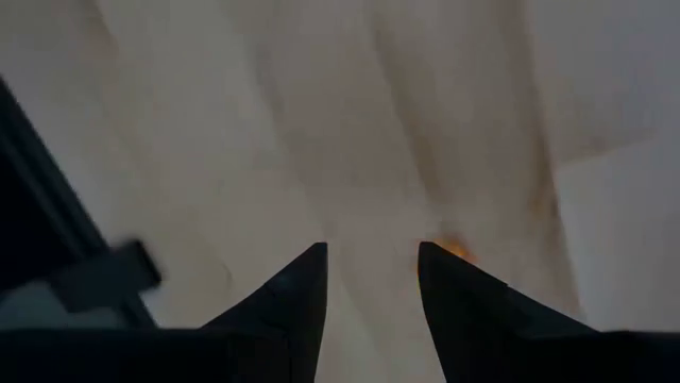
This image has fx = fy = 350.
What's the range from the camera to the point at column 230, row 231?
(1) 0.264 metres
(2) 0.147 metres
(2)
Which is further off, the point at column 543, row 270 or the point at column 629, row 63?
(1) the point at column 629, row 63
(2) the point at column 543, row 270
(2)
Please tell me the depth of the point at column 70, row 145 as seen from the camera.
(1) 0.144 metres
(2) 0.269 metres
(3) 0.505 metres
(1)
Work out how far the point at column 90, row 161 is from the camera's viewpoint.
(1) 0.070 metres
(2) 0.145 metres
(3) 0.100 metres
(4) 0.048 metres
(2)
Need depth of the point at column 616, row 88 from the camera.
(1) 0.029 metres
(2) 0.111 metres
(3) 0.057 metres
(2)
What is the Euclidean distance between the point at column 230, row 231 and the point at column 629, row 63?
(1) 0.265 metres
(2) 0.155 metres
(2)
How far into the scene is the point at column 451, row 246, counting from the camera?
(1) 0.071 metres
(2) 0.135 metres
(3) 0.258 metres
(2)
